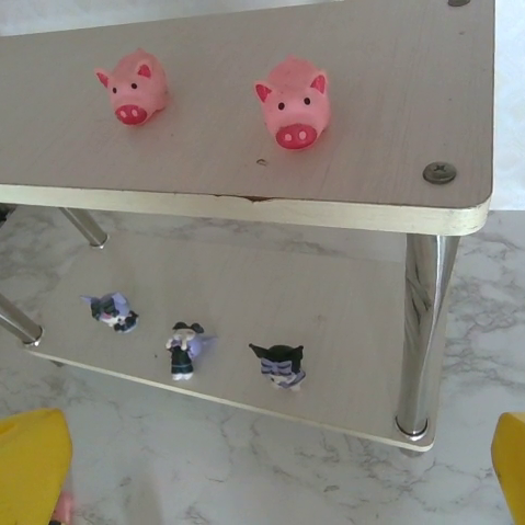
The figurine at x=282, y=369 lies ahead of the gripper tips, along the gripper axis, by twenty-five centimetres.
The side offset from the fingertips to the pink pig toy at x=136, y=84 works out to eight centimetres to the left.
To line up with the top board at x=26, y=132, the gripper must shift left.
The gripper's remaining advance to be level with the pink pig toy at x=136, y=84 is eighteen centimetres.
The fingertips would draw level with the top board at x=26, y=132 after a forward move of twenty-one centimetres.
